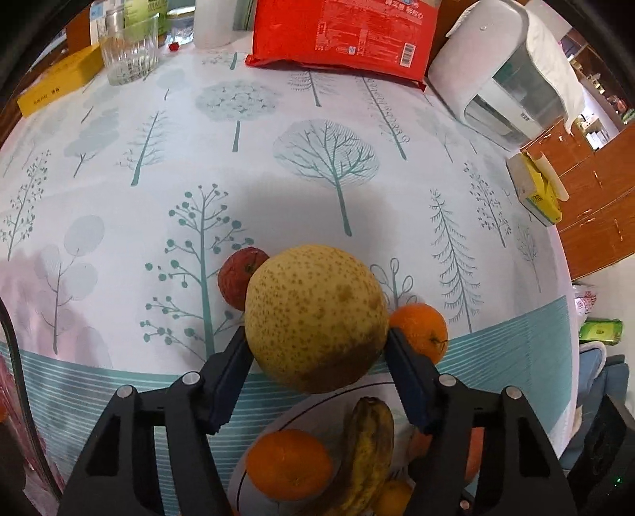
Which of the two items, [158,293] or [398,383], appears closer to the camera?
[398,383]

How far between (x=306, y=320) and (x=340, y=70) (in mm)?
354

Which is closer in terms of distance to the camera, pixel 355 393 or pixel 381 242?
pixel 355 393

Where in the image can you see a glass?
[129,52]

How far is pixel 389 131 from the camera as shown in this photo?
0.24 m

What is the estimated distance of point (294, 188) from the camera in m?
0.17

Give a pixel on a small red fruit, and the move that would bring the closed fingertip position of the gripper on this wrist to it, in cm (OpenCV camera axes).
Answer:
(237, 278), offset (-3.9, -3.0, -1.1)

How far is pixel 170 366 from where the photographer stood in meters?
0.12

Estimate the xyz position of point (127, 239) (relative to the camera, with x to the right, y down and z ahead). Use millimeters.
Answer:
(-127, -20, 128)

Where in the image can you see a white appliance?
(500,67)

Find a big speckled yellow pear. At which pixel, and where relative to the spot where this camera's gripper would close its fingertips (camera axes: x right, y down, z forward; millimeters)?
[315, 315], offset (0, -18, -42)

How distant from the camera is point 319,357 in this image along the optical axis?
0.09 m

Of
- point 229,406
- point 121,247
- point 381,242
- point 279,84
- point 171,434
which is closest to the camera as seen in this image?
point 171,434

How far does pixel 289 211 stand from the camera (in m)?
0.17

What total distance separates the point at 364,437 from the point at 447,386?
66 millimetres

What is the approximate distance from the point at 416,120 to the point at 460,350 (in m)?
0.29

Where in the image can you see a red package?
(341, 35)

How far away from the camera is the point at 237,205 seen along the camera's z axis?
15.8cm

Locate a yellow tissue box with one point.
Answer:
(535,190)

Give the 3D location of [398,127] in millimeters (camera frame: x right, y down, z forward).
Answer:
(99, -169, 245)

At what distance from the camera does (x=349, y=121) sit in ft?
0.72

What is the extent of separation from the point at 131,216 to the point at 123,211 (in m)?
0.01

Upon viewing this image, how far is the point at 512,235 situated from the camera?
0.841ft
